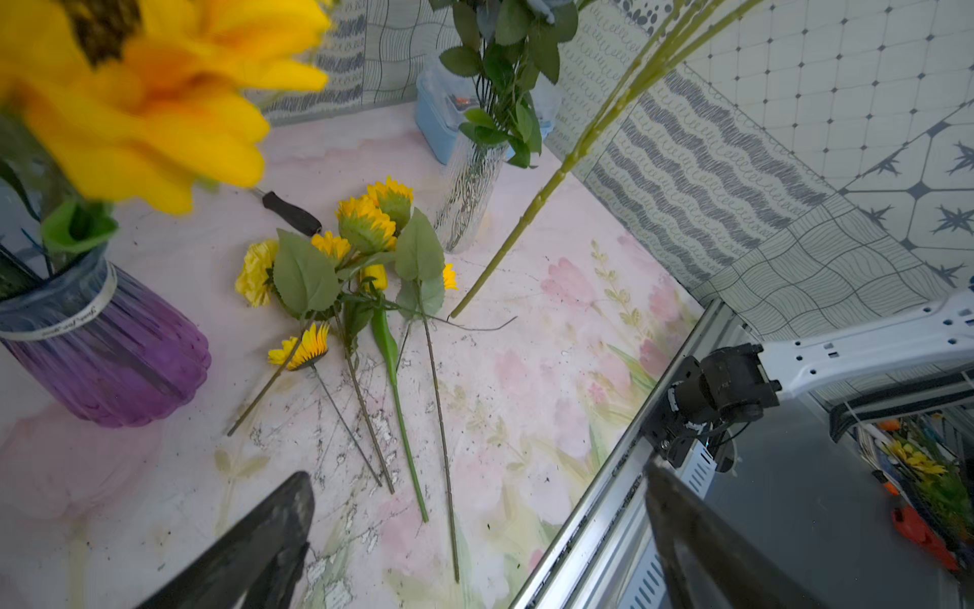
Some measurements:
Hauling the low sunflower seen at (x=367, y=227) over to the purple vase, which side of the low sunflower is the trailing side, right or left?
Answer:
Right
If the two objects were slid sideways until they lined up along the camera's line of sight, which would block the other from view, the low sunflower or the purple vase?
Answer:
The purple vase
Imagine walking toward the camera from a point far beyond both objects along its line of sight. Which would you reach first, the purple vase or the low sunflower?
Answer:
The low sunflower
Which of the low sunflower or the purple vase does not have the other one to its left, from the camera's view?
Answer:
The purple vase
